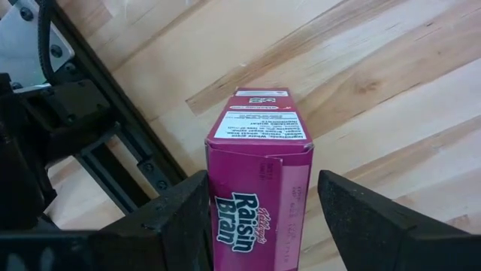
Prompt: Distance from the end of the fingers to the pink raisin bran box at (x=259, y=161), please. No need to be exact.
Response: Approximately 2 centimeters

